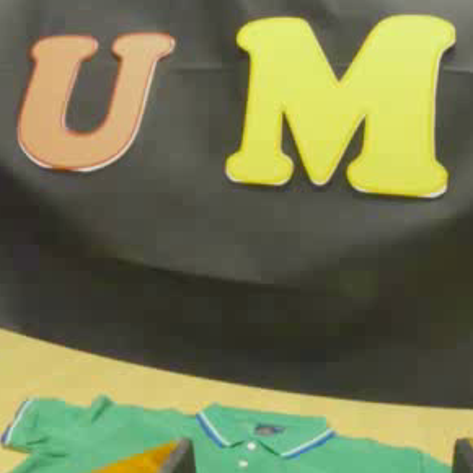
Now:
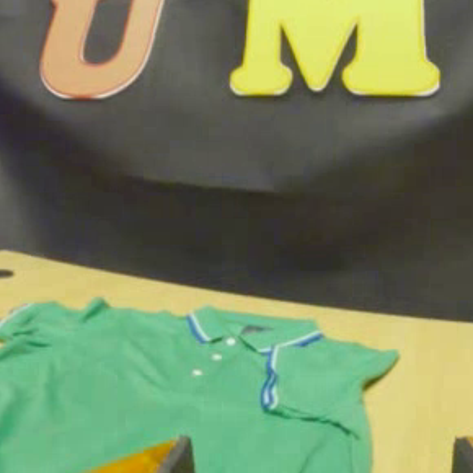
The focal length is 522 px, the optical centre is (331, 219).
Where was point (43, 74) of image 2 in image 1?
[21, 138]
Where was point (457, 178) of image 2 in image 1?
[457, 276]
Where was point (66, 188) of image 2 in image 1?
[43, 261]
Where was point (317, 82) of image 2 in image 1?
[319, 175]
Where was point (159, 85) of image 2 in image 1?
[148, 163]
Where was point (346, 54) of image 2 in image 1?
[352, 148]
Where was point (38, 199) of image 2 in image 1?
[14, 274]
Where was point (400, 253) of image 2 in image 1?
[397, 345]
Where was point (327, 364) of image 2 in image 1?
[350, 467]
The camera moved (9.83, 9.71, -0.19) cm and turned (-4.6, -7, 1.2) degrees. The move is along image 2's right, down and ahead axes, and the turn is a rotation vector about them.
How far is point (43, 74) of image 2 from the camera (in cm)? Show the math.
In image 1: (21, 138)
Lens distortion: too large to triangulate
Depth ≈ 90.6 cm
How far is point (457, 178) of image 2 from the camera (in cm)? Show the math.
In image 1: (457, 276)
Lens distortion: too large to triangulate
Depth ≈ 73.6 cm
